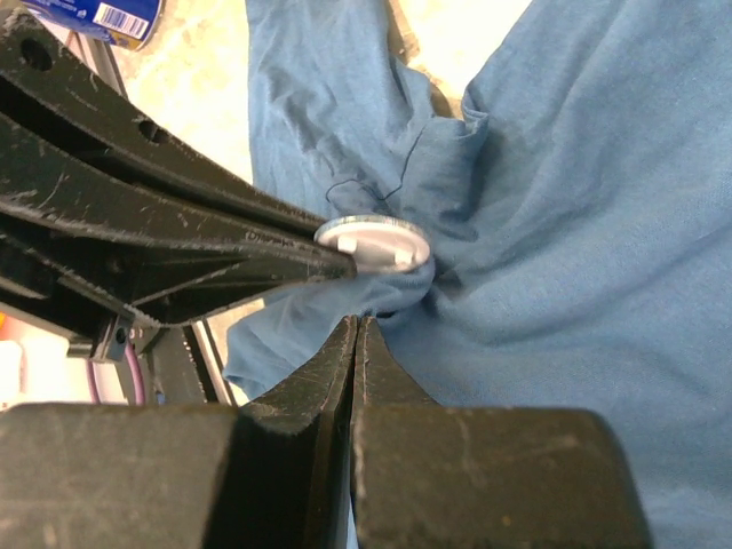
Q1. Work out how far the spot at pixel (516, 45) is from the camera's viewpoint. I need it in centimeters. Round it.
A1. around 20 centimeters

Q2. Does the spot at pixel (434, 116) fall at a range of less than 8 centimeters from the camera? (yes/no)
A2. no

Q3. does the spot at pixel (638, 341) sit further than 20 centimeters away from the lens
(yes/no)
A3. no

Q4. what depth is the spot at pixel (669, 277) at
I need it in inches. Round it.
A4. around 6 inches

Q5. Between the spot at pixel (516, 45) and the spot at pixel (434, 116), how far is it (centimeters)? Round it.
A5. around 5 centimeters

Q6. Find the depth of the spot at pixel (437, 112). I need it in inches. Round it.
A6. around 9 inches

